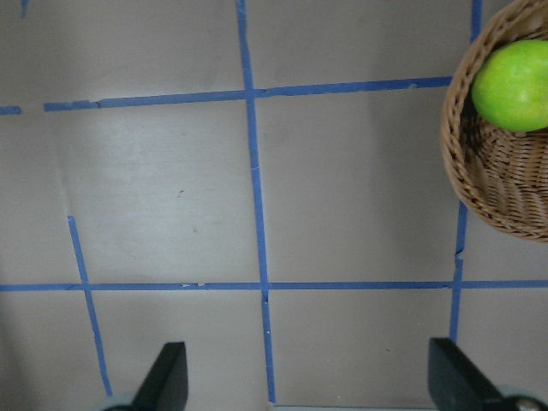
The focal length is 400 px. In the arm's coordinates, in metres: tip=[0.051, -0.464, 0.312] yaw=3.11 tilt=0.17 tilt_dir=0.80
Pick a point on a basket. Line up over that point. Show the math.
Basket: at (504, 188)
Going straight down, the gripper lands at: (316, 191)
Error right in the picture ≈ 0.199 m
Error up in the picture ≈ 0.009 m
Picture right, in the arm's axes = (cos(yaw), sin(yaw)) = (cos(3.11), sin(3.11)) = (-1.000, 0.032)
Picture up, in the arm's axes = (-sin(yaw), cos(yaw)) = (-0.032, -1.000)
Move = error right · picture right + error up · picture up = 0.199 · (-1.000, 0.032) + 0.009 · (-0.032, -1.000) = (-0.199, -0.003) m
Target = tip + move = (0.051, -0.464) + (-0.199, -0.003) = (-0.148, -0.467) m
Distance to move = √((-0.199)² + (-0.003)²) = 0.199 m
Lined up before the move (within 0.02 m)? 0.199 ≥ 0.02, so no
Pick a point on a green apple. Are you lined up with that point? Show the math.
Green apple: at (517, 85)
Going straight down, the gripper lands at: (316, 191)
Error right in the picture ≈ 0.172 m
Error up in the picture ≈ 0.111 m
Picture right, in the arm's axes = (cos(yaw), sin(yaw)) = (cos(3.11), sin(3.11)) = (-1.000, 0.032)
Picture up, in the arm's axes = (-sin(yaw), cos(yaw)) = (-0.032, -1.000)
Move = error right · picture right + error up · picture up = 0.172 · (-1.000, 0.032) + 0.111 · (-0.032, -1.000) = (-0.176, -0.105) m
Target = tip + move = (0.051, -0.464) + (-0.176, -0.105) = (-0.125, -0.569) m
Distance to move = √((-0.176)² + (-0.105)²) = 0.205 m
Lined up (within 0.02 m)? 0.205 ≥ 0.02, so no
